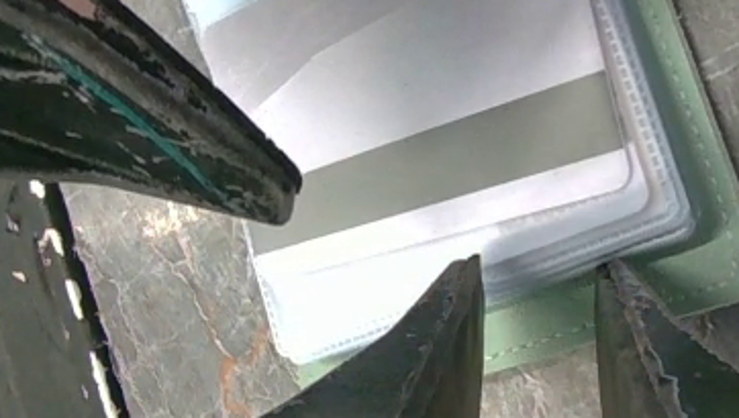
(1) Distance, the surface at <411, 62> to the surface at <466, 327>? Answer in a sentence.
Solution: The segment joining the surface at <411, 62> and the surface at <466, 327> has a length of 6.0 centimetres.
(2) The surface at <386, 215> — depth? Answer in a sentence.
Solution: From where the picture was taken, the surface at <386, 215> is about 16.6 centimetres away.
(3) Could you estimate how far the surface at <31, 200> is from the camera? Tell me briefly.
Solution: The depth of the surface at <31, 200> is 26.5 centimetres.
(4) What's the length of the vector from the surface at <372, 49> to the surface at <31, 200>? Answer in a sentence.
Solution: The vector from the surface at <372, 49> to the surface at <31, 200> has a length of 13.9 centimetres.
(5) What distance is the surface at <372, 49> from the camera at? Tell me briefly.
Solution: The surface at <372, 49> is at a depth of 16.5 centimetres.
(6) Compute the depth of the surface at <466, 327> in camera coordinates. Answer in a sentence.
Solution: Seen from the camera, the surface at <466, 327> lies at a depth of 11.7 centimetres.
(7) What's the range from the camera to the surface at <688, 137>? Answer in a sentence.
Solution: The distance from the camera to the surface at <688, 137> is 13.4 centimetres.
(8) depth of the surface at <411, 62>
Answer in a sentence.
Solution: Looking through the camera, the surface at <411, 62> is about 15.9 centimetres away.
